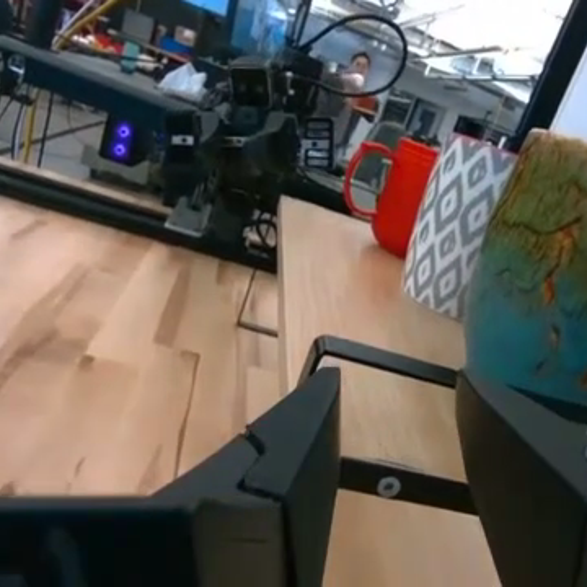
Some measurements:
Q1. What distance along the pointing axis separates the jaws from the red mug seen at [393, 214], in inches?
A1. 13.7

